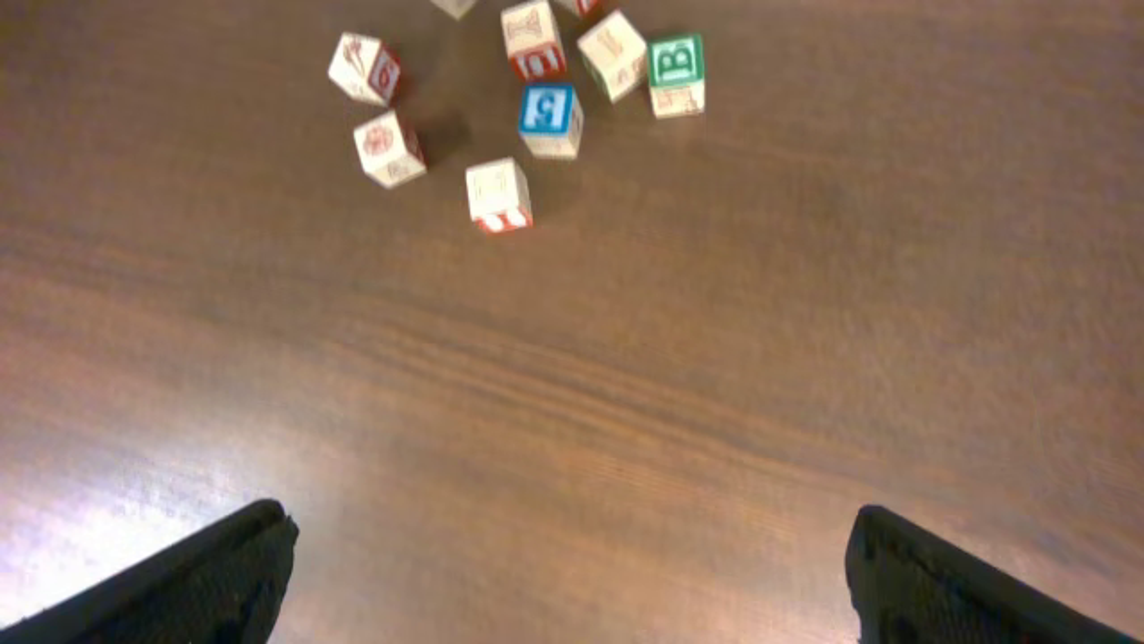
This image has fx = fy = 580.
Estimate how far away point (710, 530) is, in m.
0.312
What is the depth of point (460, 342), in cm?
36.1
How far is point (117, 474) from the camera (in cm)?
40.1
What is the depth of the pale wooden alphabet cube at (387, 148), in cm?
35.5
